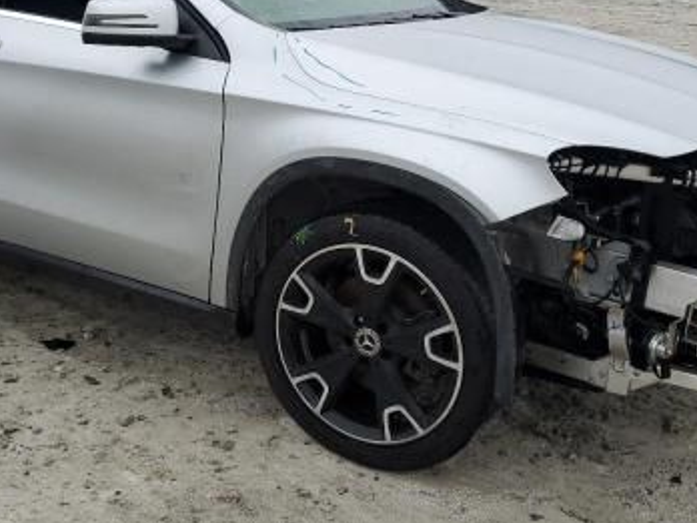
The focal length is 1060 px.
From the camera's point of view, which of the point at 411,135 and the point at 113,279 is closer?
the point at 411,135

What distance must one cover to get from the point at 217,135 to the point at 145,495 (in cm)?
110

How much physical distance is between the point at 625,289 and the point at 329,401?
0.95m

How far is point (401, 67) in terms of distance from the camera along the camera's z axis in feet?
10.2

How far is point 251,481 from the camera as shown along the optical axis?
3219 millimetres

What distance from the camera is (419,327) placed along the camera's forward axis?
3.08 m

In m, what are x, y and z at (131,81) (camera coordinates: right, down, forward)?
(-0.69, -0.58, 3.34)

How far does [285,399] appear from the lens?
11.2 ft

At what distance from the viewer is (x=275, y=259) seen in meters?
3.29

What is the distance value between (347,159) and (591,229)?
694 mm

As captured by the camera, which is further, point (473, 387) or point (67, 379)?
point (67, 379)

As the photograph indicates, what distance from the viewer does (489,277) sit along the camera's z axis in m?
2.93

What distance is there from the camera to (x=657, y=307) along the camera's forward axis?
2.98 metres

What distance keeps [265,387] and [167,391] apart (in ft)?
1.16

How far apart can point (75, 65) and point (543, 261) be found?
5.39ft

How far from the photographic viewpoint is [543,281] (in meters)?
2.98

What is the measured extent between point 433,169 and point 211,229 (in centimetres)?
81

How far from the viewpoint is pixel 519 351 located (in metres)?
3.02

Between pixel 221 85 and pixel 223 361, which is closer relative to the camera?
pixel 221 85

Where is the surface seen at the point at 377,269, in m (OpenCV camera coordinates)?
(0.08, 0.02, 3.12)

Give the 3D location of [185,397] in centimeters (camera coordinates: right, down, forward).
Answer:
(-57, 48, 372)
